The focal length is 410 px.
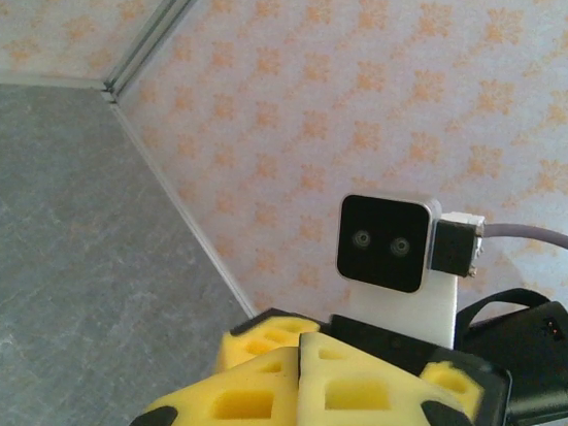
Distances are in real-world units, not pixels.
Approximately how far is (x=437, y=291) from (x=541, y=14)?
539 millimetres

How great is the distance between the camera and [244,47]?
2.387 feet

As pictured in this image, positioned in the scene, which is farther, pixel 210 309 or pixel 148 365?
pixel 210 309

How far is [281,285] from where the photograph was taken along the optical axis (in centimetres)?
80.7

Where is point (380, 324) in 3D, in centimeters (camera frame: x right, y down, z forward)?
(4.6, 5.2, 19.0)

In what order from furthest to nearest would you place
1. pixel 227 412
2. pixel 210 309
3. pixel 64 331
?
pixel 210 309
pixel 64 331
pixel 227 412

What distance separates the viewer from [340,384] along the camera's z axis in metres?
0.071

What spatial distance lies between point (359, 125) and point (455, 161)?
0.163 m

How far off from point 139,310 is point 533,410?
51.0 cm

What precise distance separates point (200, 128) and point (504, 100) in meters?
0.540

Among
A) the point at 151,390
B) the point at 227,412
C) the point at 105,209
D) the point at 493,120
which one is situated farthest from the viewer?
the point at 105,209

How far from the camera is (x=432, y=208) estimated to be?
0.172 m

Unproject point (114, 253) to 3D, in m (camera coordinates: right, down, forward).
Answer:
(-0.253, 0.060, 0.613)

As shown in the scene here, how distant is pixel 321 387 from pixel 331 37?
26.43 inches

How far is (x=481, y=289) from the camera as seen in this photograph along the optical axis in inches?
25.32

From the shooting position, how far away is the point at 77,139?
2.234 feet

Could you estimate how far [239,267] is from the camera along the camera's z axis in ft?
2.763

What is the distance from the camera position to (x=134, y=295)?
0.597 m

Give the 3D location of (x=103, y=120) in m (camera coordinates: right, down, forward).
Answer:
(-0.333, -0.172, 0.752)

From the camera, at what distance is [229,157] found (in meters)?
0.795

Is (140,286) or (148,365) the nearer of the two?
(148,365)

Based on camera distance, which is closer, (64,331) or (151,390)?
(64,331)

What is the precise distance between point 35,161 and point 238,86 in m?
0.357
